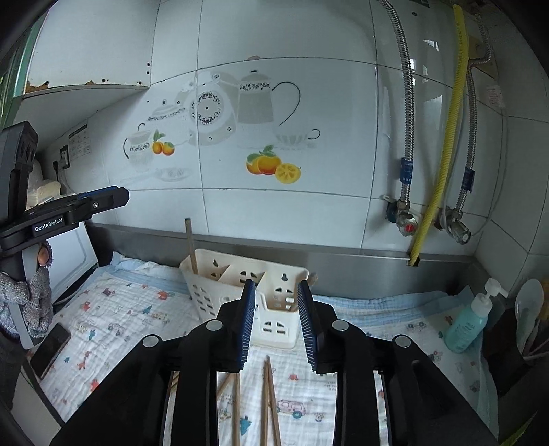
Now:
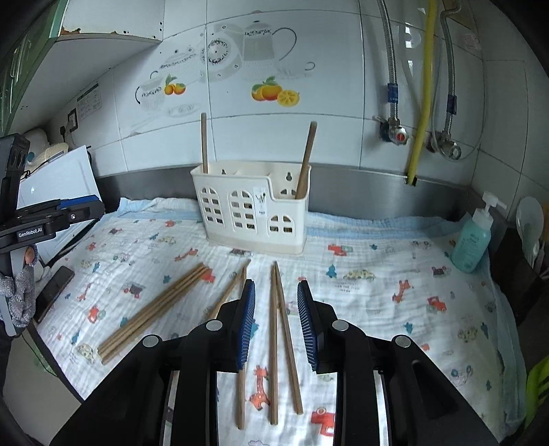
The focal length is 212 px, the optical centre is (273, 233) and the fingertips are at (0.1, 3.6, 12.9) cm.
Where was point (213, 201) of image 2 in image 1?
[204, 297]
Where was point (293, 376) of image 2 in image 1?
out of view
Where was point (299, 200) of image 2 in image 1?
[293, 313]
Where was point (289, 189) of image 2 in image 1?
[284, 289]
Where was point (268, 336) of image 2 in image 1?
[259, 430]
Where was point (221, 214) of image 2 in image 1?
[214, 310]
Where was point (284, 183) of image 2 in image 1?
[280, 283]
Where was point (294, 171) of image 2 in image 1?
[290, 273]
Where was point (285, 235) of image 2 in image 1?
[278, 335]
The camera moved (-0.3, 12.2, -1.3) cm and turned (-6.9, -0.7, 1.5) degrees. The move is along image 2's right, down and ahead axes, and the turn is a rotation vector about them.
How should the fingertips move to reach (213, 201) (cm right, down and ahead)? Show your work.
Same point in image 1: (204, 297)
Lens distortion: too large to triangulate
Depth: about 34.4 cm
Right of the camera: about -10.2 cm
Down from the camera: about -5.4 cm
Offset = (right, down, depth) - fingertips = (-10.2, -5.4, 34.4) - (0.1, 3.6, 12.9) = (-10.3, -9.0, 21.5) cm
If I closed now, would that point be between the fingertips? no
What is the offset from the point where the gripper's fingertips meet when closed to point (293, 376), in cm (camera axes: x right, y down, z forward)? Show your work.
Same point in image 1: out of view, so can't triangulate
Depth: about 19.4 cm
Right of the camera: about 2.2 cm
Down from the camera: about 15.7 cm
Offset = (right, down, depth) - fingertips = (2.2, 15.7, 19.4) - (0.1, 3.6, 12.9) = (2.1, 12.1, 6.5) cm
If I closed now, would that point be between the fingertips? no
